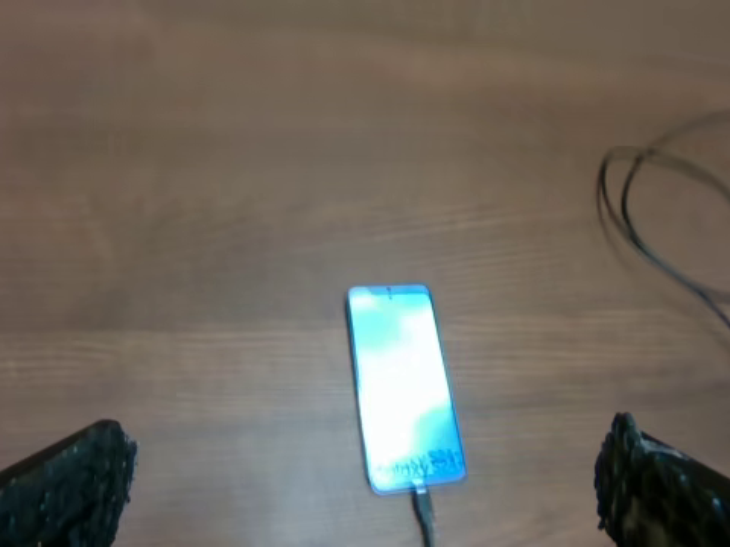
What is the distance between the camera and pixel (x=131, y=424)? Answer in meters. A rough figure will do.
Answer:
0.35 m
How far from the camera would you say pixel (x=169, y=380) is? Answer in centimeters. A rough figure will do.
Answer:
36 cm
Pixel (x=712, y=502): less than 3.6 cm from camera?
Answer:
no
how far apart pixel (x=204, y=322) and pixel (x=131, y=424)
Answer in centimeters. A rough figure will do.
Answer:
9 cm
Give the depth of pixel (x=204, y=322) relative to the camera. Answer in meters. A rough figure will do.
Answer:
0.39 m
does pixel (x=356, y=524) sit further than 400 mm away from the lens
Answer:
no
